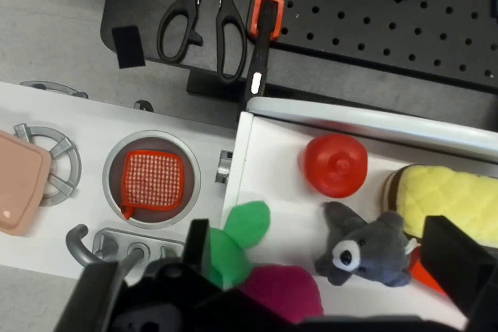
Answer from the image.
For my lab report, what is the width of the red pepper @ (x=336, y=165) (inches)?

That'd be about 1.5 in.

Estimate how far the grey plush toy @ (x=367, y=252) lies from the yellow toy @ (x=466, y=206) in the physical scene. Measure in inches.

They're about 2.5 in apart.

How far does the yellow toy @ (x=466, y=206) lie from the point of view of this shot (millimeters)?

That's 227 mm.

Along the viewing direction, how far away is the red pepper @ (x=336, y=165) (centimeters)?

Its depth is about 22.7 cm.

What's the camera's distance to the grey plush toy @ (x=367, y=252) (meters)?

That's 0.228 m.

